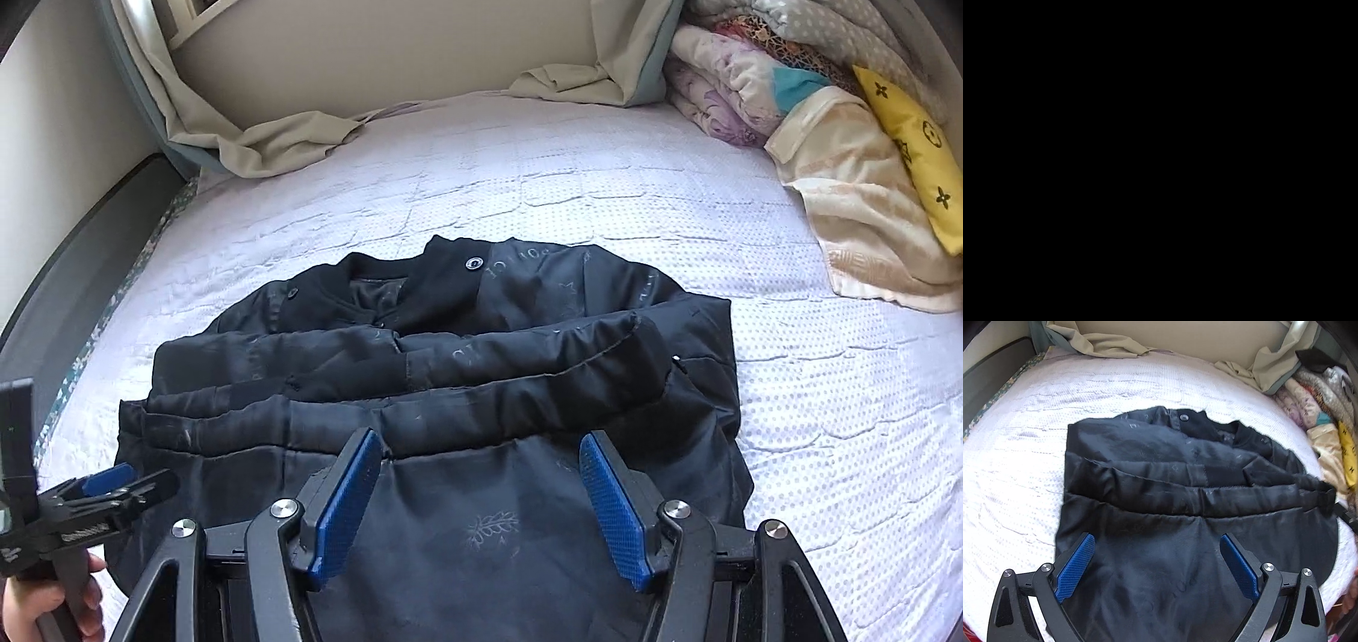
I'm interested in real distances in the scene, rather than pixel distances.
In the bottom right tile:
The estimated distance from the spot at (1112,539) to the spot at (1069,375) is 53.3cm.
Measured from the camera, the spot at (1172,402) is 33.2cm away.
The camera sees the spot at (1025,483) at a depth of 18.0cm.
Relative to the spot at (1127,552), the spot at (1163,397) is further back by 20.3cm.
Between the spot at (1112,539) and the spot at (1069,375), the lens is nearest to the spot at (1112,539).
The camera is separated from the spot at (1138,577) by 12.5cm.
